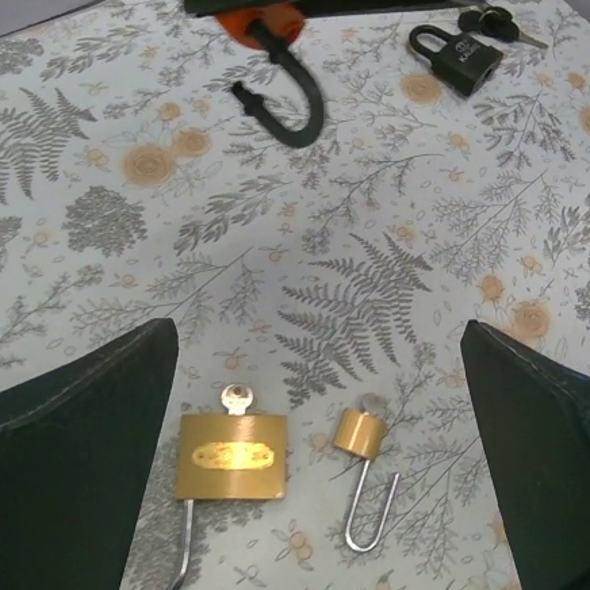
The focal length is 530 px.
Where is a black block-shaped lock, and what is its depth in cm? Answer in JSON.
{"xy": [466, 62], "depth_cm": 49.4}
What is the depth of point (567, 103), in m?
0.53
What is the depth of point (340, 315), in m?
0.39
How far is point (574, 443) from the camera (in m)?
0.09
